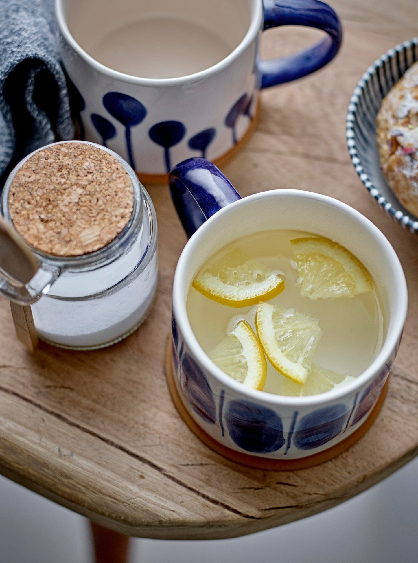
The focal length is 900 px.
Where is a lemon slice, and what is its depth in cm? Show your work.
Position in the image: (239, 281)
Endpoints: (193, 281), (284, 282)
Span in the image = √((284 − 193)² + (282 − 281)²) = 91 px
Physical span ≈ 4.2 cm
Depth = focal length × physical span ÷ span in the image = 900 × 4.2 ÷ 91 = 41.5 cm
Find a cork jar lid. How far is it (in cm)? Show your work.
Position in the image: (71, 199)
Endpoints: (9, 211), (132, 186)
Span in the image = √((132 − 9)² + (211 − 186)²) = 126 px
Physical span ≈ 5.4 cm
Depth = focal length × physical span ÷ span in the image = 900 × 5.4 ÷ 126 = 38.6 cm
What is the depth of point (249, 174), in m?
0.492
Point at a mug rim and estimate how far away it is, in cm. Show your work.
Position in the image: (272, 397)
Endpoints: (173, 290), (403, 321)
Span in the image = √((403 − 173)² + (321 − 290)²) = 232 px
Physical span ≈ 9.4 cm
Depth = focal length × physical span ÷ span in the image = 900 × 9.4 ÷ 232 = 36.5 cm
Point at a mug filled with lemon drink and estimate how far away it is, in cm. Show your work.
Position in the image: (280, 320)
Endpoints: (255, 194), (307, 464)
Span in the image = √((307 − 255)² + (464 − 194)²) = 275 px
Physical span ≈ 12.3 cm
Depth = focal length × physical span ÷ span in the image = 900 × 12.3 ÷ 275 = 40.3 cm
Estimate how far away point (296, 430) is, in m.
0.371
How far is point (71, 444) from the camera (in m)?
0.426
